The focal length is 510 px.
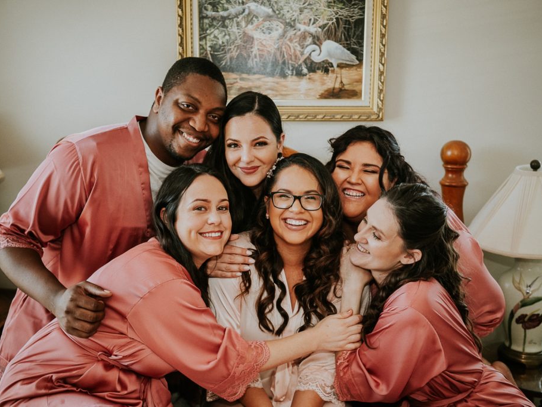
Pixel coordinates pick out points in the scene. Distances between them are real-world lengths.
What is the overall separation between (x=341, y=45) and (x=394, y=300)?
66.8 inches

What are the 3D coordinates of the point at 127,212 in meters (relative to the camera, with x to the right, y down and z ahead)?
(-0.58, 0.04, 2.08)

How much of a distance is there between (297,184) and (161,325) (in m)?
0.77

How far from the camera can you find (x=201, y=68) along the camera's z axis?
2.09 metres

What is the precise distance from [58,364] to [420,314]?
1218mm

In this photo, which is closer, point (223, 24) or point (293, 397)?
point (293, 397)

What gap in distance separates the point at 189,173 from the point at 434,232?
949mm

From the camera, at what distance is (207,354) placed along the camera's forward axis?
1.70 meters

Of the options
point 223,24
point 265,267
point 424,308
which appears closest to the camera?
point 424,308

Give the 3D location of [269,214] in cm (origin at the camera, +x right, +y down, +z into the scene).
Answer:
(0, 5, 210)

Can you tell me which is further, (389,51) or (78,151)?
(389,51)

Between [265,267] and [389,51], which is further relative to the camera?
[389,51]

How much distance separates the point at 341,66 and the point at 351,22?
250mm

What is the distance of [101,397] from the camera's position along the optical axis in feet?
5.51

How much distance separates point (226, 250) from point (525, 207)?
151 cm

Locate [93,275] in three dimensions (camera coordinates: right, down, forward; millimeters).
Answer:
(-628, 254, 1815)

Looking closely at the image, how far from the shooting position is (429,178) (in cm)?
310

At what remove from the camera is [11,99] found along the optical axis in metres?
3.08

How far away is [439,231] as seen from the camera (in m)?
1.93

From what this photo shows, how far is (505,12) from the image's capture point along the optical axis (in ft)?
9.58

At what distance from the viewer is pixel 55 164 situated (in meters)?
1.96

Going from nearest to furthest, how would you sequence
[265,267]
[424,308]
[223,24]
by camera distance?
[424,308]
[265,267]
[223,24]

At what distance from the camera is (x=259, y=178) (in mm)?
2194
